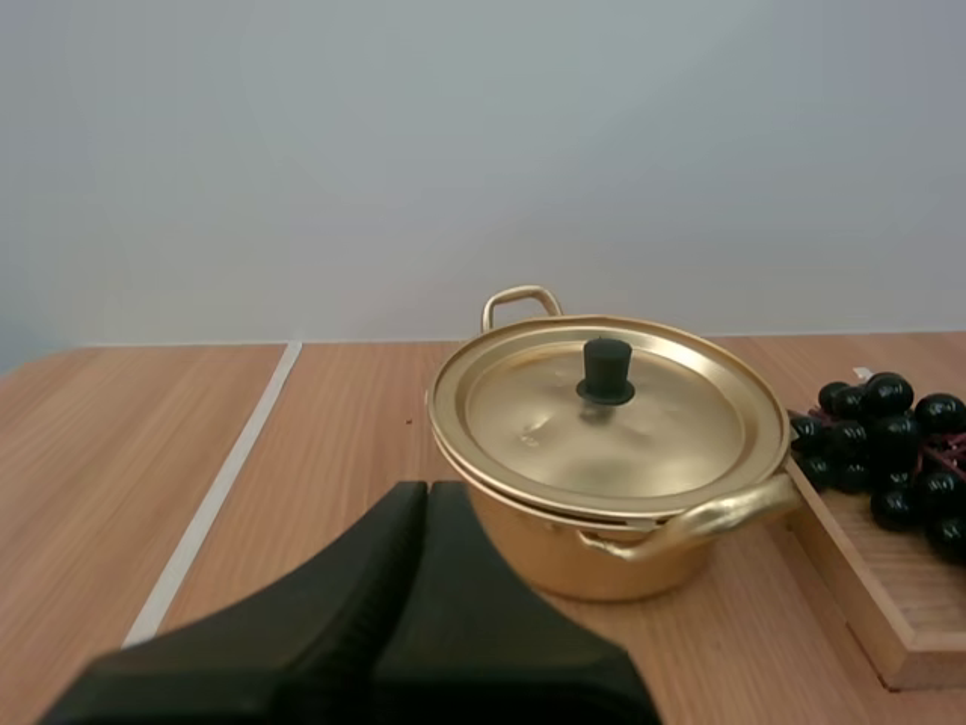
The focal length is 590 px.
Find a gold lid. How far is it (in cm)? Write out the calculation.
Pixel: (699, 434)
Endpoints: (428, 412), (787, 424)
Size in pixels = √((787 − 428)² + (424 − 412)²) = 359 px
Real size ≈ 16.7 cm
Distance = focal length × real size ÷ size in pixels = 590 × 16.7 ÷ 359 = 27.4 cm
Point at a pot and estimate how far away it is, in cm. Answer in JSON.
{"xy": [615, 441], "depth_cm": 25.8}
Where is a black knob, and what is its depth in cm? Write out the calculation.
Pixel: (606, 385)
Endpoints: (606, 339), (606, 404)
Size in pixels = 404 − 339 = 65 px
Real size ≈ 3.1 cm
Distance = focal length × real size ÷ size in pixels = 590 × 3.1 ÷ 65 = 28.1 cm
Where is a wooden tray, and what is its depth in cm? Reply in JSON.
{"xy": [900, 600], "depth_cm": 26.1}
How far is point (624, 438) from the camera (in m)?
0.26
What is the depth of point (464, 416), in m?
0.29
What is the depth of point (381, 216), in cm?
44.7
